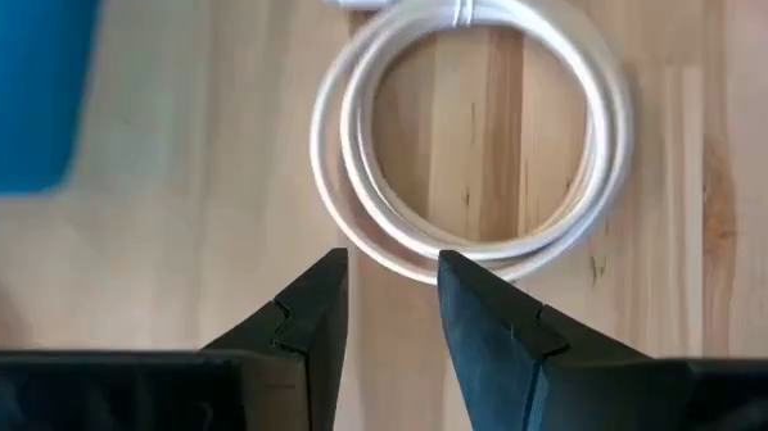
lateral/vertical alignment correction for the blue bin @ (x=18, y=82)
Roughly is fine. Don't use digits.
Left fifteen centimetres, up four centimetres

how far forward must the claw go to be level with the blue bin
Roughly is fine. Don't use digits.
Eight centimetres

